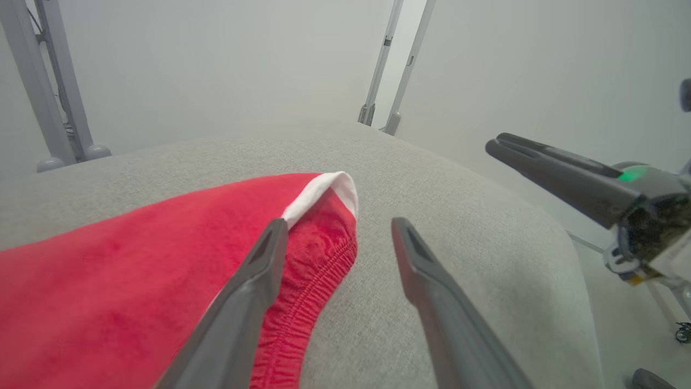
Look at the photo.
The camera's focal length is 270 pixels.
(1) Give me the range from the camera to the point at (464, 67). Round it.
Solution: around 0.94 m
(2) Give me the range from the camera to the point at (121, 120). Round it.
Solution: around 0.50 m
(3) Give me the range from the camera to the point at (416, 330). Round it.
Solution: around 0.19 m
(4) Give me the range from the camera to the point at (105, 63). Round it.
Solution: around 0.44 m
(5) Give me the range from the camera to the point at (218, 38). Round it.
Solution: around 0.57 m
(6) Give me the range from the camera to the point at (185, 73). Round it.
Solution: around 0.55 m
